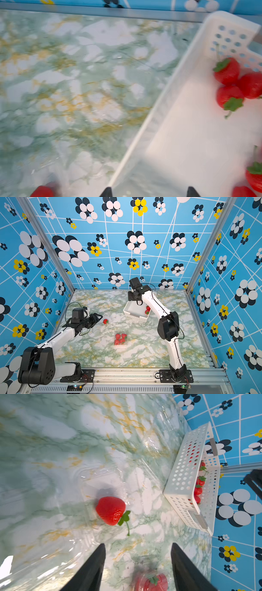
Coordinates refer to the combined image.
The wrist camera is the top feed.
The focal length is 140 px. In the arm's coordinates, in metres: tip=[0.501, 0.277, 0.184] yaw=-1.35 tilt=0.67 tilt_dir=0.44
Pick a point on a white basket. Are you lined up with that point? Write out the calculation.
White basket: at (187, 125)
Where the gripper would land if lowered vertically: (161, 162)
Gap right in the picture ≈ 0.049 m
Gap up in the picture ≈ 0.061 m
Picture right, in the arm's axes = (cos(yaw), sin(yaw)) = (cos(-1.35), sin(-1.35)) = (0.219, -0.976)
Picture up, in the arm's axes = (-sin(yaw), cos(yaw)) = (0.976, 0.219)
Move = gap right × picture right + gap up × picture up = 0.049 × (0.219, -0.976) + 0.061 × (0.976, 0.219) = (0.070, -0.034) m
Target = tip + move = (0.501, 0.277) + (0.070, -0.034) = (0.571, 0.243) m
Distance to move = √(0.070² + (-0.034)²) = 0.078 m
Lined up (within 0.02 m)? 0.078 ≥ 0.02, so no
